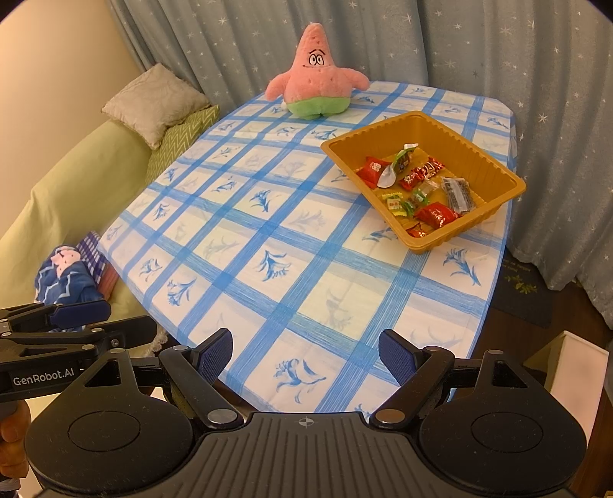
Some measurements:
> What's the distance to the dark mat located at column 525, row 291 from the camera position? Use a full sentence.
Measured from the camera, the dark mat located at column 525, row 291 is 0.962 m away.
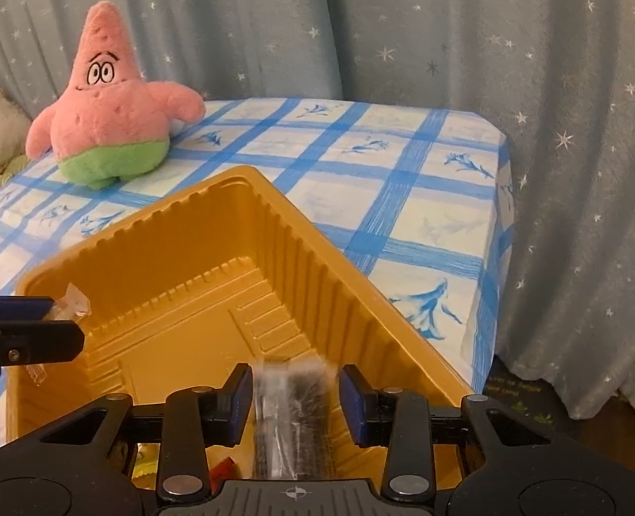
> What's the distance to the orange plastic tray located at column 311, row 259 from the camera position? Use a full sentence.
Measured from the camera, the orange plastic tray located at column 311, row 259 is 0.218 m away.
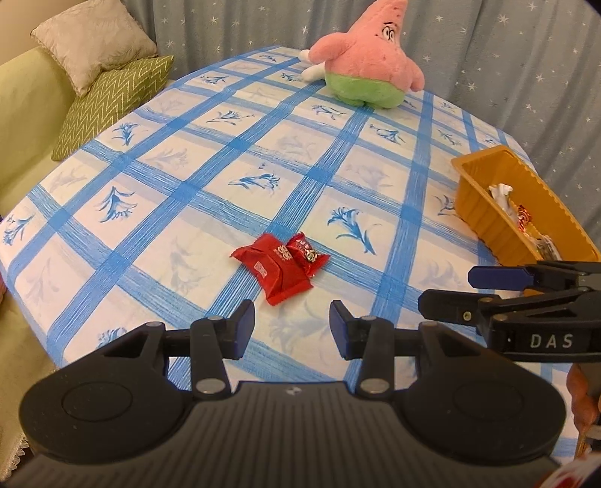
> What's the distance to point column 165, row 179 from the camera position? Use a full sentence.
Measured from the camera, point column 165, row 179 is 0.296 m away.
